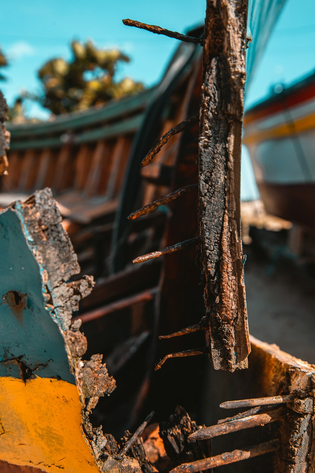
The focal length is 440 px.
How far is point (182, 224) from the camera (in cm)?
186.8
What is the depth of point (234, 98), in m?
1.301
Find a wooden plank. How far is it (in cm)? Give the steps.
Position in the image: (85, 117)
Edge pixels: (11, 134), (150, 99)
Size in pixels = √((150 - 11)² + (134 - 99)²) = 143 px
Actual size ≈ 130.0 cm
Depth = focal length × actual size / size in pixels = 440 × 130.0 / 143 = 400.0 cm
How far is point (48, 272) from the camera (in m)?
1.329
